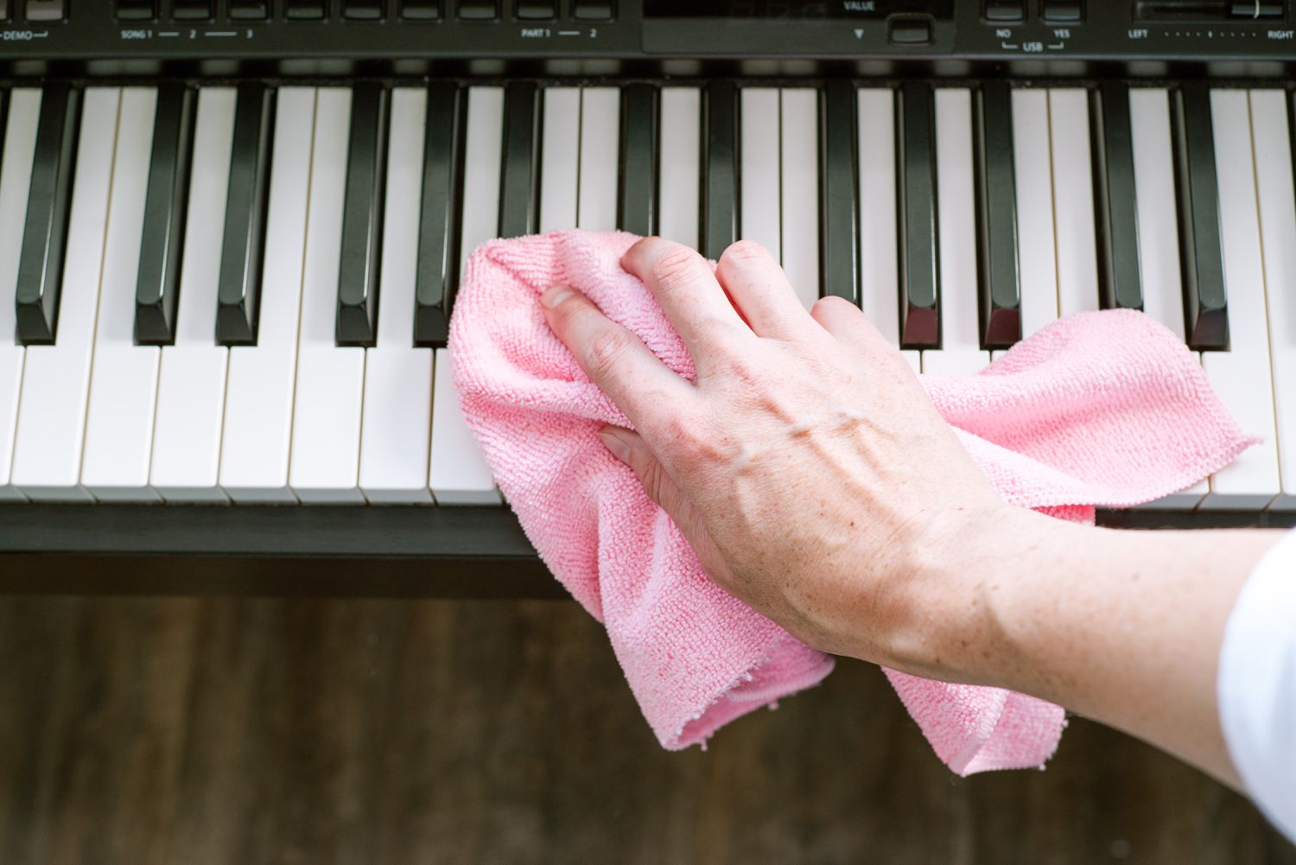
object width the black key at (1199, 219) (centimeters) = 1.2
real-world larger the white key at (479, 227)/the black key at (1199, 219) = white key
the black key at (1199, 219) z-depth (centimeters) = 57.5
